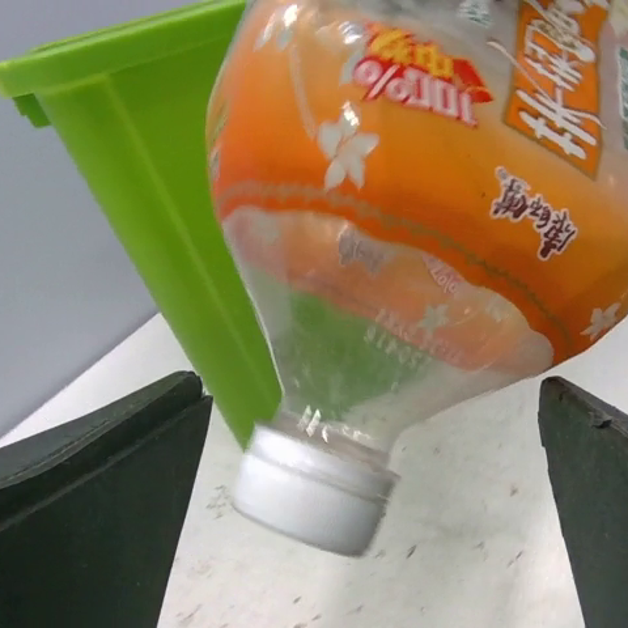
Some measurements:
1. With the bin at (x=111, y=85) as the goal, is the required motion of the white cap at (x=312, y=493) to the left or to the right in the image?
Left.
2. To place the bin at (x=111, y=85) at the white cap at (x=312, y=493), would a person move it down or up in the picture?
Down.
3. Is the white cap at (x=312, y=493) farther from or closer to the camera than the bin at (x=111, y=85)? State which.
Closer.
